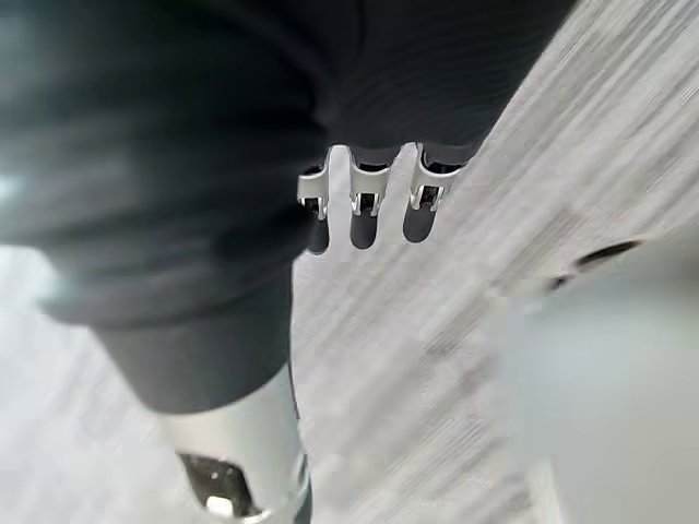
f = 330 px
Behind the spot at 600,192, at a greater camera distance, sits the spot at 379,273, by 15.9 cm.
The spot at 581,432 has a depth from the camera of 17.8 cm.
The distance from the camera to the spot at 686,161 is 45.3 cm.
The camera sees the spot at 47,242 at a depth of 4.9 cm.
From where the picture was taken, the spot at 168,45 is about 3.9 cm away.
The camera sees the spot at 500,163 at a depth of 55.5 cm.
